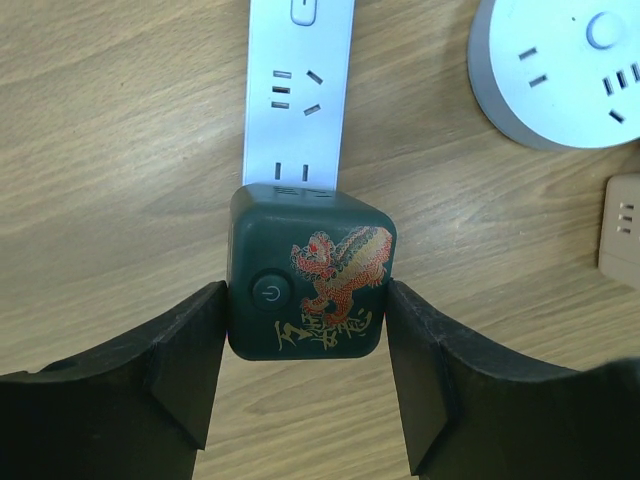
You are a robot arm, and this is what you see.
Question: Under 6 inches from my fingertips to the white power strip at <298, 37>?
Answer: Yes.

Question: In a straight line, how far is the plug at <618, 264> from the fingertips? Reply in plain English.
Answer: Measured at the fingertips, my distance to the plug at <618, 264> is 7.0 inches.

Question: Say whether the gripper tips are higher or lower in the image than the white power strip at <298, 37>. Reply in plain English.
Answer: The gripper tips are lower in the image.

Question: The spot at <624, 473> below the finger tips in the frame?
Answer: Yes.

